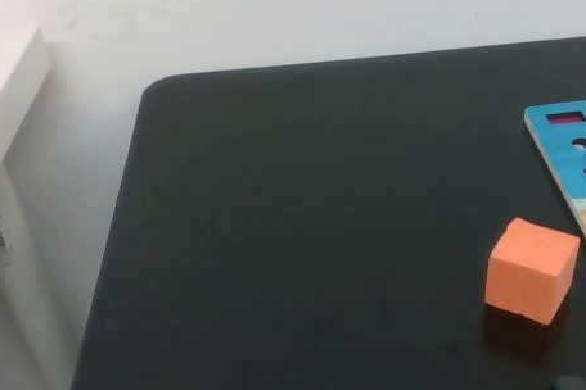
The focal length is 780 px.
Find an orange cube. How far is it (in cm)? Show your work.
Location: (532, 258)
Edges: (517, 312), (543, 228)
Size in pixels = √((543 − 517)² + (312 − 228)²) = 88 px
True size ≈ 4.8 cm
Distance = focal length × true size ÷ size in pixels = 780 × 4.8 ÷ 88 = 42.5 cm
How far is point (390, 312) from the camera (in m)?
0.44
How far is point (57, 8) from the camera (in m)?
0.65
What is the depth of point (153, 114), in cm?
62.8
